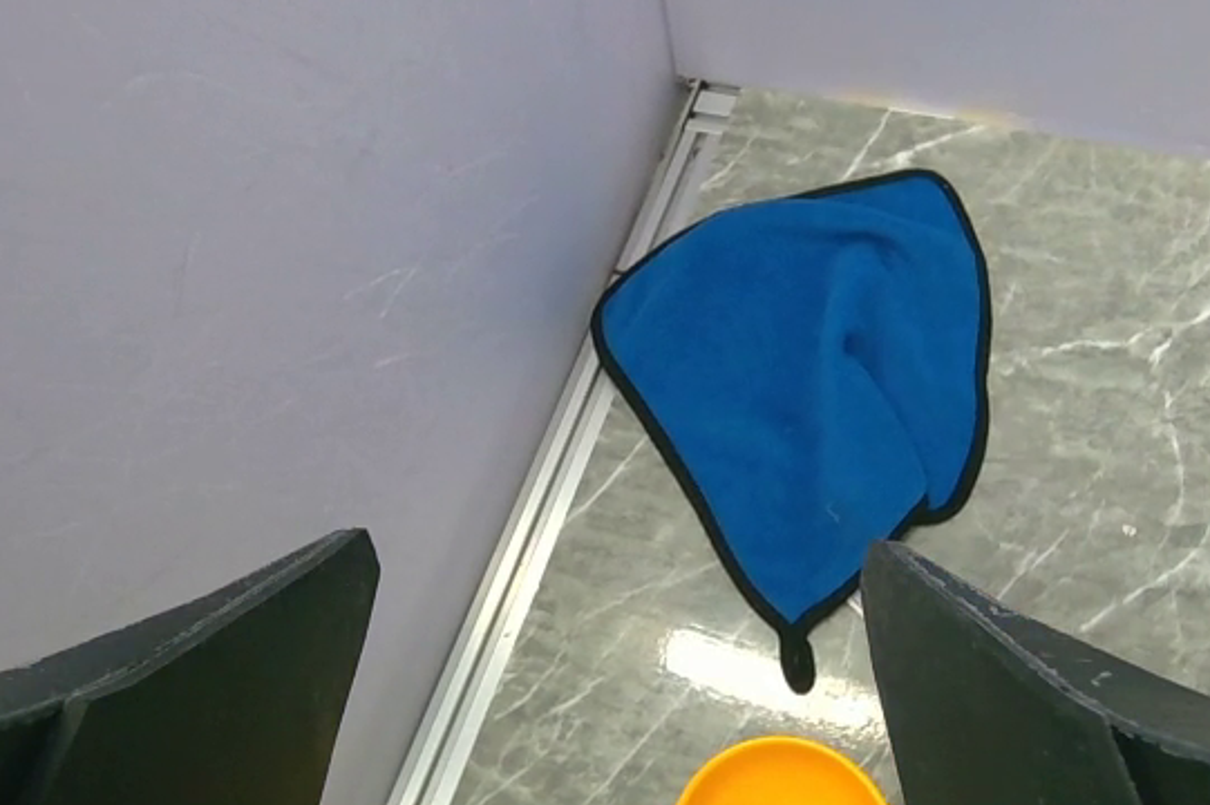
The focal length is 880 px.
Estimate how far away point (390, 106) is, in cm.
38.1
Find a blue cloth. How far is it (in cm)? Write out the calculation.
Location: (795, 349)
Endpoints: (689, 493), (990, 317)
Span in pixels = sqrt((990 - 689)**2 + (493 - 317)**2) = 349 px
Real span ~ 22.3 cm
Distance from the camera = focal length * real span / span in pixels = 880 * 22.3 / 349 = 56.2 cm
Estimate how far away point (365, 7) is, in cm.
35.1
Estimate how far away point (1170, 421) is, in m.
0.520
